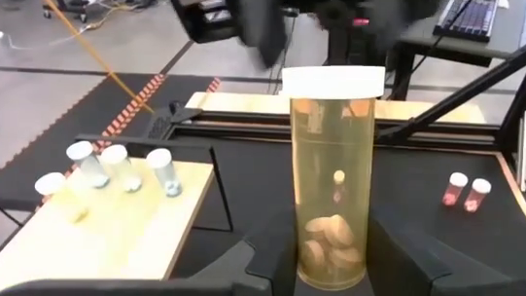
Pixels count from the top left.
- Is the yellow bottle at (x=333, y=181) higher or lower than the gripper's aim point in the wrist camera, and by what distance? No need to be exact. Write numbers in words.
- up two centimetres
